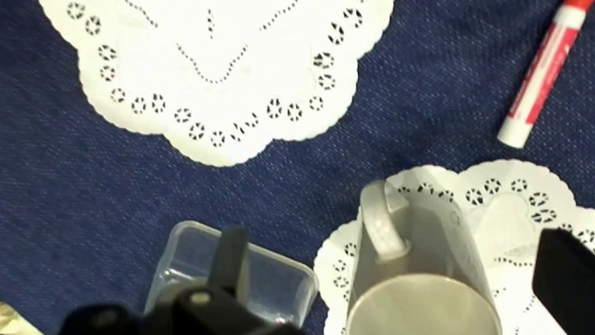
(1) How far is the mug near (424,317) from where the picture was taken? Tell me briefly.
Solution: I'd say 28.6 cm.
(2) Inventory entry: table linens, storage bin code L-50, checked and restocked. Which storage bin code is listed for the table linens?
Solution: Bin code L-50
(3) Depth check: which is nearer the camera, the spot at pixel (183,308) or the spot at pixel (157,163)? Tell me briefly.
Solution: Should be the spot at pixel (183,308).
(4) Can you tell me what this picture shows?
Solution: A mug lying on a white doily, with another doily, a clear plastic container and a red and white marker on dark blue fabric, and parts of a black gripper at the edges.
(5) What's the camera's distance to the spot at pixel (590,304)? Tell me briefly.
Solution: Somewhere near 13.0 cm.
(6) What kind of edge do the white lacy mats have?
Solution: Rounded, scalloped edges
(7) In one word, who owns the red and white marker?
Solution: Unknown
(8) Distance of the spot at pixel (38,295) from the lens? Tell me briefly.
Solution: The spot at pixel (38,295) sits about 48.8 cm away.
